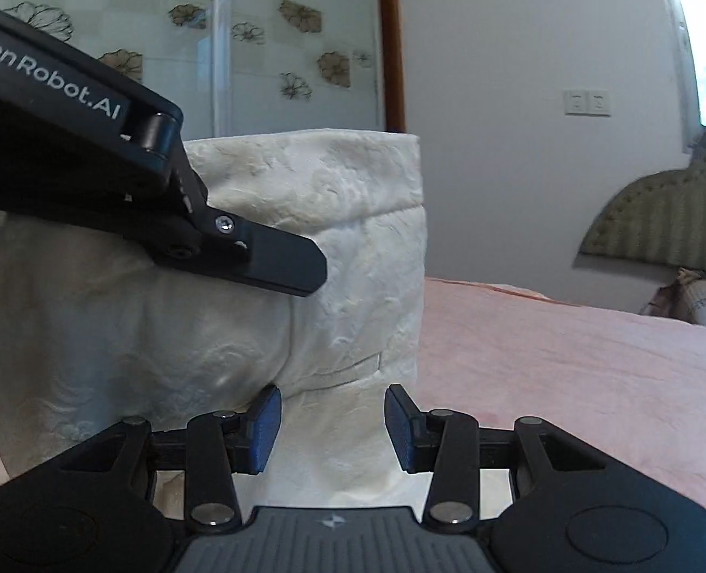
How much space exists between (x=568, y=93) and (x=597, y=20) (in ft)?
1.08

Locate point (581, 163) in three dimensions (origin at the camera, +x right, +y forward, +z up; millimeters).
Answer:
(815, 1242, 447)

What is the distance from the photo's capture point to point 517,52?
124.1 cm

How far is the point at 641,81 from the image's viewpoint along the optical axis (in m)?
1.01

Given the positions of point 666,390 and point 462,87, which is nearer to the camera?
point 666,390

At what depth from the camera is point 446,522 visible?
0.06 m

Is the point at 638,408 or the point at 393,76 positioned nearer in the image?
the point at 638,408

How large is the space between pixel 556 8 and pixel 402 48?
659 millimetres

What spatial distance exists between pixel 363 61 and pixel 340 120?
299 mm

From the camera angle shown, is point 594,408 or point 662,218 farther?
point 662,218

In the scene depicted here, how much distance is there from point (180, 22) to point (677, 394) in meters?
1.25

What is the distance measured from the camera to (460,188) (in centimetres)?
152.6

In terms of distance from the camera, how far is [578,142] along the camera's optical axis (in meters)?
1.23

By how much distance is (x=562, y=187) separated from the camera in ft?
4.29

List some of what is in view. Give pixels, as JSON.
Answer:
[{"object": "cream pants", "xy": [240, 327]}]

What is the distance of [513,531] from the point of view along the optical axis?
50mm

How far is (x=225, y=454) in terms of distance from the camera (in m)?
0.07

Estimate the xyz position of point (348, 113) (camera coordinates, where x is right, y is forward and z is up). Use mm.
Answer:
(-15, 1399, 635)
